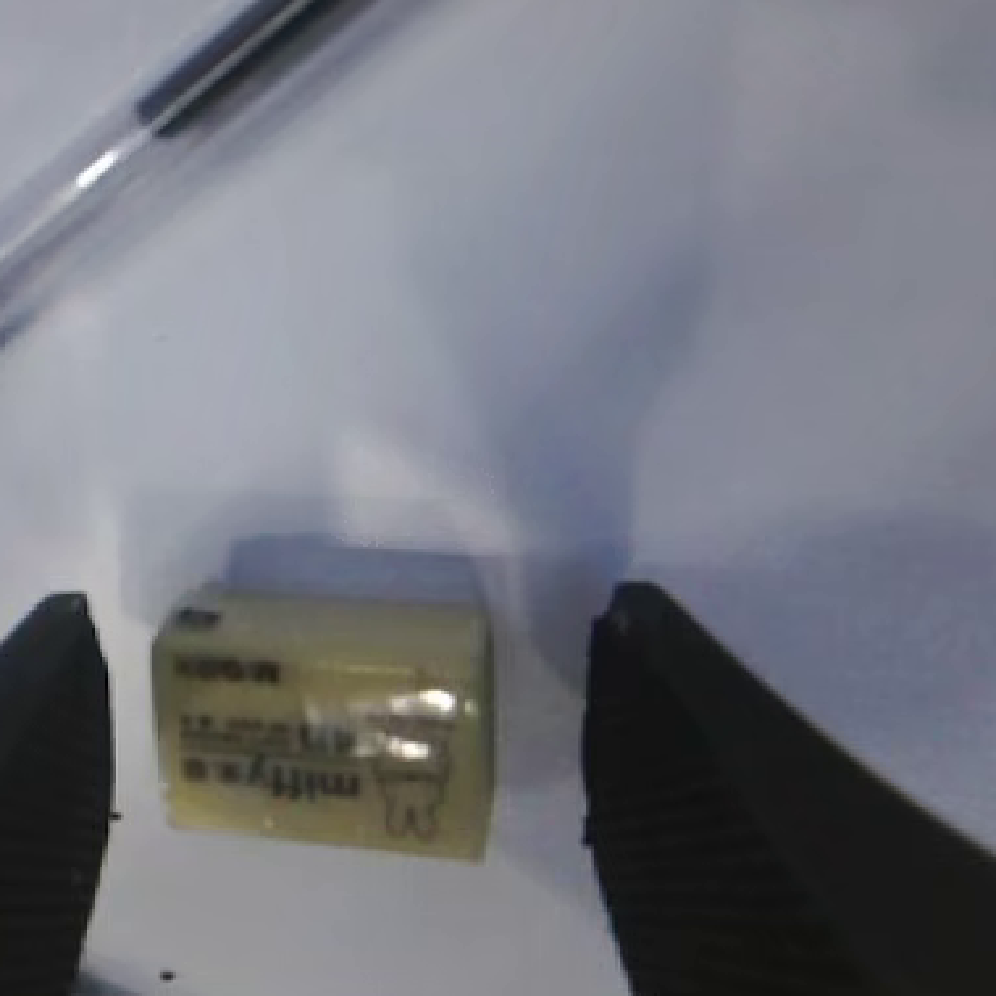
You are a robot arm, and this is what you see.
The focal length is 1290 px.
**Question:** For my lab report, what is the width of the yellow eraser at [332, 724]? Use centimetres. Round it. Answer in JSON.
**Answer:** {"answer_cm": 2}

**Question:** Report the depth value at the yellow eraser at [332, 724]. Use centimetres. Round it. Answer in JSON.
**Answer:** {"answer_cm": 12}

